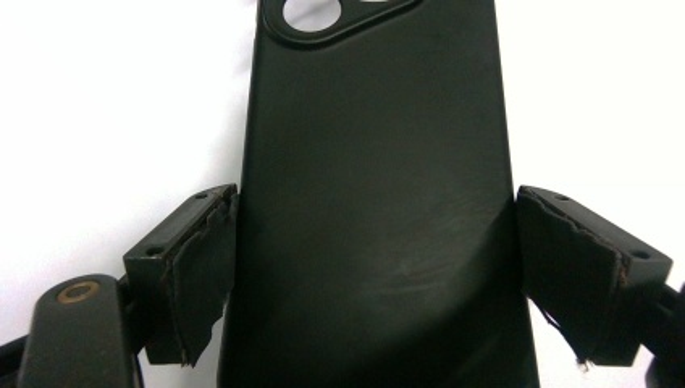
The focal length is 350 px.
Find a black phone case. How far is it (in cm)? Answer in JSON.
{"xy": [378, 301], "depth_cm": 9.0}
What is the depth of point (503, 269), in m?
0.092
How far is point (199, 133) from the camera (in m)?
0.133
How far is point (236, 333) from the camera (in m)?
0.090
